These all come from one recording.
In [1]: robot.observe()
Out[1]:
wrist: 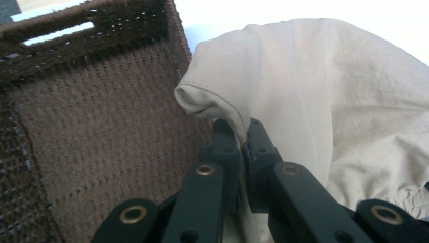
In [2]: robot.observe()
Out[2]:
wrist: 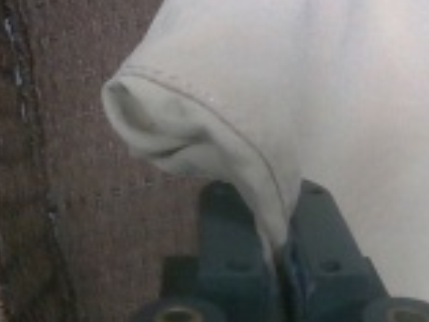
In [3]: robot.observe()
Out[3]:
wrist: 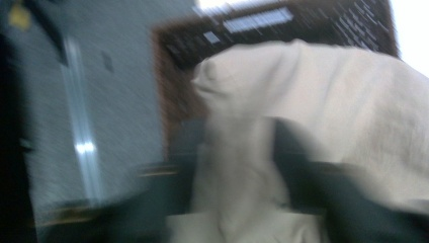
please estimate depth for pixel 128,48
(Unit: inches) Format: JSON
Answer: {"result_in": 40.5}
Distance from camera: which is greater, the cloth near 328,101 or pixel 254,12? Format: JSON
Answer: {"result": "pixel 254,12"}
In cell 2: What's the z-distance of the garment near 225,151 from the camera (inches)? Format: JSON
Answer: {"result_in": 3.7}
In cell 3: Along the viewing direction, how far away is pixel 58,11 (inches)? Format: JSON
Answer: {"result_in": 41.8}
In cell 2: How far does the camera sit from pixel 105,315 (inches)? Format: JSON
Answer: {"result_in": 14.9}
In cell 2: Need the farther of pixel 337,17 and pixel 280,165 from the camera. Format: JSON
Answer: {"result": "pixel 337,17"}
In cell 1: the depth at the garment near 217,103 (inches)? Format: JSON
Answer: {"result_in": 3.6}
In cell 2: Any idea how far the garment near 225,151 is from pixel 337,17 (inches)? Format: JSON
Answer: {"result_in": 2.3}
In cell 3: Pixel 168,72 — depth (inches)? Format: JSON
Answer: {"result_in": 10.9}
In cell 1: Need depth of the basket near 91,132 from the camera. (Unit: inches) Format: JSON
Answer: {"result_in": 12.8}
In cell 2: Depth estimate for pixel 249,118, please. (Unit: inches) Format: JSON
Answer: {"result_in": 3.7}
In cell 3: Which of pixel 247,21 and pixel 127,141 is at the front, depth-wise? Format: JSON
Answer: {"result": "pixel 247,21"}
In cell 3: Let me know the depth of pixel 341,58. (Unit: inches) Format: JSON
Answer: {"result_in": 6.9}
